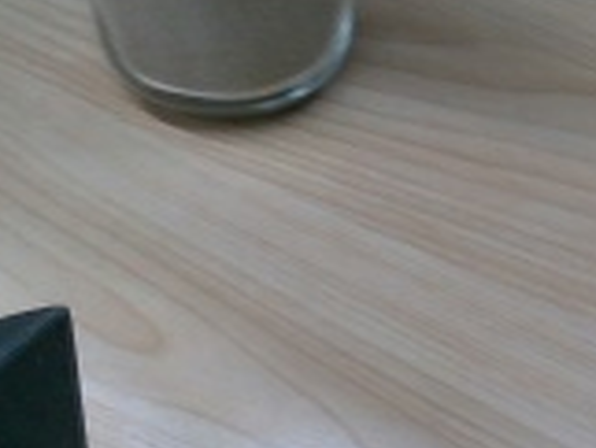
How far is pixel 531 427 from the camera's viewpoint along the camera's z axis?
4.66 inches

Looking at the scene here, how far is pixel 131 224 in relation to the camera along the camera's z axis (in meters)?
0.153

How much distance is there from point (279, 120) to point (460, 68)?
1.85 inches

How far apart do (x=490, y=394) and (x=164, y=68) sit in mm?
92

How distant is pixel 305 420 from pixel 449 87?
0.310 feet

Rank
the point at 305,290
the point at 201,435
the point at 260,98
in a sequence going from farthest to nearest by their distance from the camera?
1. the point at 260,98
2. the point at 305,290
3. the point at 201,435

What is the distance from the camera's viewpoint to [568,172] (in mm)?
162

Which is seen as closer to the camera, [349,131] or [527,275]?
[527,275]

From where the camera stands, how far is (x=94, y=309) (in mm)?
138

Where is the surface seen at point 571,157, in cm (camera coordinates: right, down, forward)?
(5.8, -1.4, 16.6)

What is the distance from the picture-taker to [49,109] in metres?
0.179

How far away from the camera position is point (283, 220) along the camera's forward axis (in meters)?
0.153

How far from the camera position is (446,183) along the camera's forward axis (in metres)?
0.160

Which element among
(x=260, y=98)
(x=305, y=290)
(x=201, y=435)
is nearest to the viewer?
(x=201, y=435)

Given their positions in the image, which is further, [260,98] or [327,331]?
[260,98]

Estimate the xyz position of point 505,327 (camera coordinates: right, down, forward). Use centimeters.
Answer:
(3.5, 1.8, 13.3)

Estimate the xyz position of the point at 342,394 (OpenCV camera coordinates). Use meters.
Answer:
(0.007, 0.027, 0.124)

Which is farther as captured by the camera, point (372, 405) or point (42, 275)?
point (42, 275)

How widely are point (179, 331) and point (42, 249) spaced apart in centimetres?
3.2

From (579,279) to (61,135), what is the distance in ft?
0.352

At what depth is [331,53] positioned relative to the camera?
0.577 feet

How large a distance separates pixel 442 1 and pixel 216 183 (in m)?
0.090

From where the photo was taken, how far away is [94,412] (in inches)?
4.85
